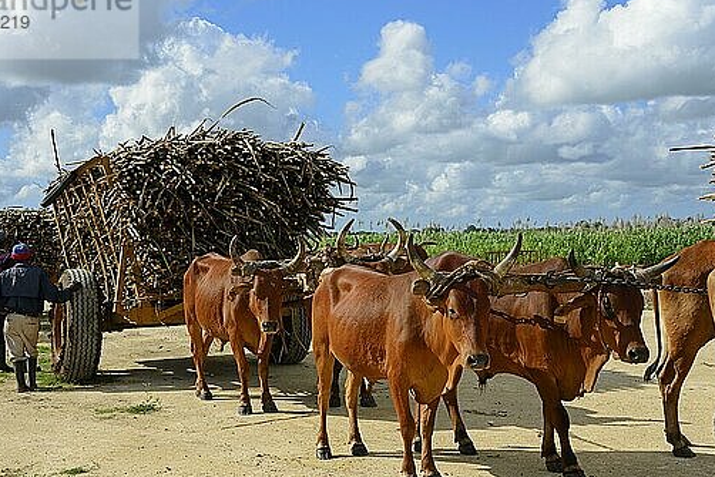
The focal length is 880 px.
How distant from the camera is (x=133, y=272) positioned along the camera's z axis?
466 inches

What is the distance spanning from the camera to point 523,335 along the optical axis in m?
7.57

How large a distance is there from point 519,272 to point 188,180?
16.2 feet

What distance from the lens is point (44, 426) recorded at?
9.27m

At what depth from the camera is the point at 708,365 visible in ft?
43.8

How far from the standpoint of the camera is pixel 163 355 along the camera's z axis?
15071mm

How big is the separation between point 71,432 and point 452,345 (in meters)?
4.41

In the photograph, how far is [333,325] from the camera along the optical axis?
26.4 ft

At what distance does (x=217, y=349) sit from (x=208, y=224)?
4280 mm

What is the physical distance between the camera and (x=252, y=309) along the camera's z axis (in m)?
10.2

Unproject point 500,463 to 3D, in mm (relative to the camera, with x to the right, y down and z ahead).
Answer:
(1270, 1998, 7854)

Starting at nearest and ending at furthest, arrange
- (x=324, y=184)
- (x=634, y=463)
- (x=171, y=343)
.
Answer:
(x=634, y=463) → (x=324, y=184) → (x=171, y=343)

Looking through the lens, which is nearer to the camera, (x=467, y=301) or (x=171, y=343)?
(x=467, y=301)

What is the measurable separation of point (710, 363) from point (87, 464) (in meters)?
9.66

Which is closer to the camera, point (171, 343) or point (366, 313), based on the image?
point (366, 313)

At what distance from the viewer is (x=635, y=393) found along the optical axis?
11201 mm

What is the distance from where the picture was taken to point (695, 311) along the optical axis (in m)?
8.20

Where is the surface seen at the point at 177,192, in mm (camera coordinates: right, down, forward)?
(-2331, -590, 11423)

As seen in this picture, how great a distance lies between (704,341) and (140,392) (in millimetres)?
6845

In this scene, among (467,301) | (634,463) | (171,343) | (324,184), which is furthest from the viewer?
(171,343)

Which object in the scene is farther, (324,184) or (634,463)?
(324,184)

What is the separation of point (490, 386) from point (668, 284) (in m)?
3.88

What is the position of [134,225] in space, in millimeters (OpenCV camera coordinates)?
(-2906, -167, 11505)
